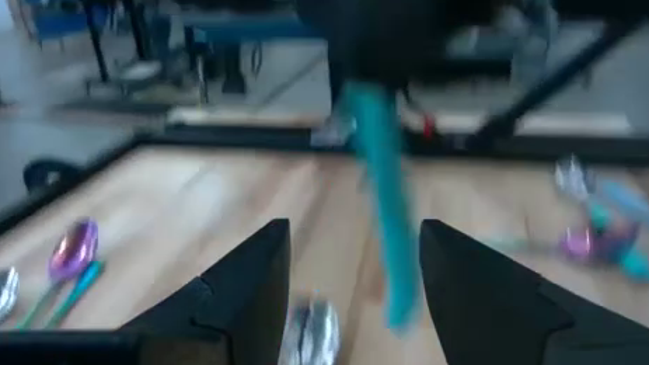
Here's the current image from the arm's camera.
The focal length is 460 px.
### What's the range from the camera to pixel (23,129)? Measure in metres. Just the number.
3.562

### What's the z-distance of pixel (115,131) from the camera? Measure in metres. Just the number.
3.409

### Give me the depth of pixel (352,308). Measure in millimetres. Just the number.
365

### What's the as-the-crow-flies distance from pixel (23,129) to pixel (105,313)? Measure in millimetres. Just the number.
3936

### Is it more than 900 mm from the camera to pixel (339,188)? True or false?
false

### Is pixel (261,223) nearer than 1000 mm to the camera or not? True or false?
true

